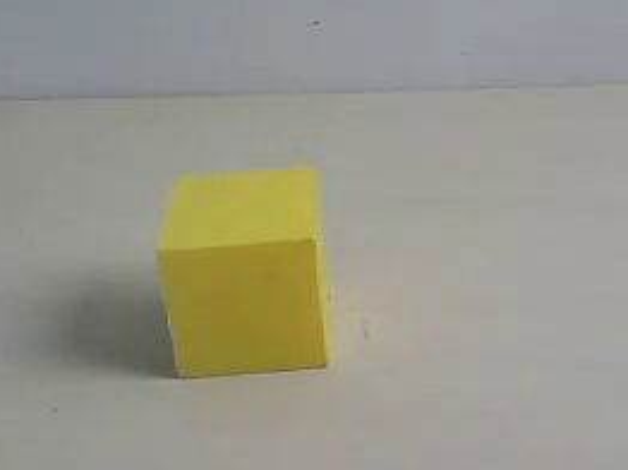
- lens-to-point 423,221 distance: 0.527 m.
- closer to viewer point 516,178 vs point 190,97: Point 516,178.
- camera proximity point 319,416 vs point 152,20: Point 319,416.
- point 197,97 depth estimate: 0.675 m.
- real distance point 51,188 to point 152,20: 0.121 m.
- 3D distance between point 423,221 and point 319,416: 0.138 m.
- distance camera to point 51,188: 0.595 m.
